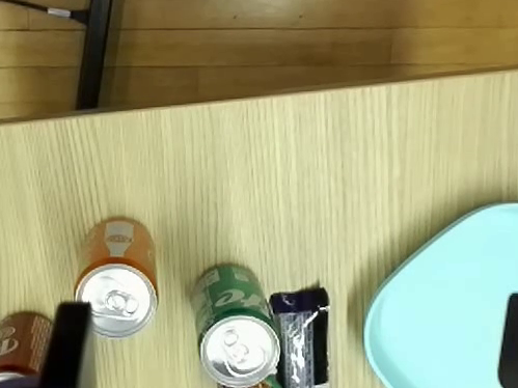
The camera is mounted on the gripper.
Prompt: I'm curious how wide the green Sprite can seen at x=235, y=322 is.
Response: Just about 5.1 cm.

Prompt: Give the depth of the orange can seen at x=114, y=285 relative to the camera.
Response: 50.1 cm from the camera.

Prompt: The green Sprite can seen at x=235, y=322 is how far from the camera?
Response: Close to 51.0 cm.

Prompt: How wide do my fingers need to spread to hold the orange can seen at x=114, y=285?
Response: The orange can seen at x=114, y=285: about 5.0 cm.

